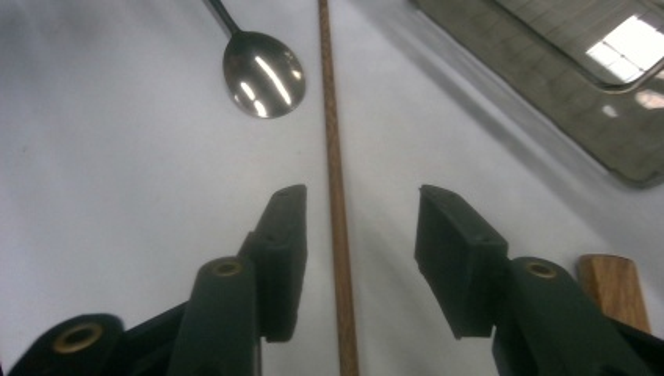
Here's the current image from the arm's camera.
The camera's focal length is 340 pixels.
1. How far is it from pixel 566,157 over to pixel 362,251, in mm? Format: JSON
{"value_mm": 98}
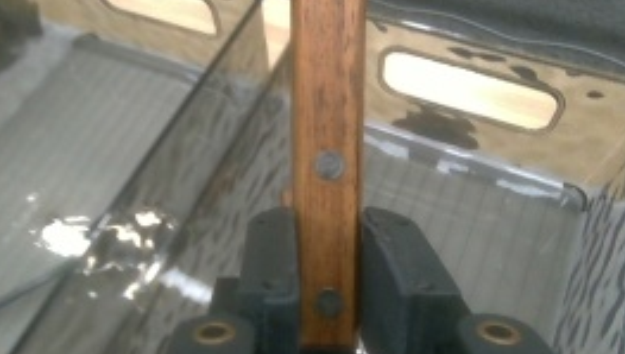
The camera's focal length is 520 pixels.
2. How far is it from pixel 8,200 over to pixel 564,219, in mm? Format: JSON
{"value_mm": 301}
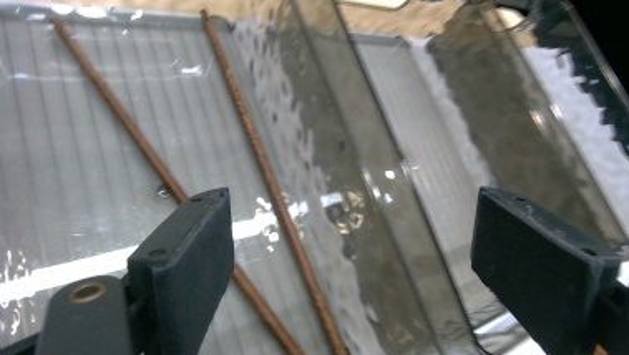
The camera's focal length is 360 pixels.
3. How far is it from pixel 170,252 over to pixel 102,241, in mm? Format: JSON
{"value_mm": 135}
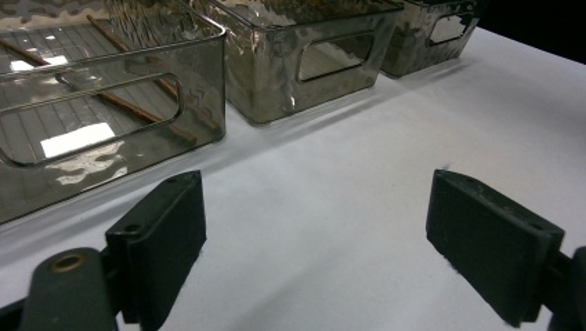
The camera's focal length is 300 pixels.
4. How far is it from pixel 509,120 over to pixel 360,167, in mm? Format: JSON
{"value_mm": 189}
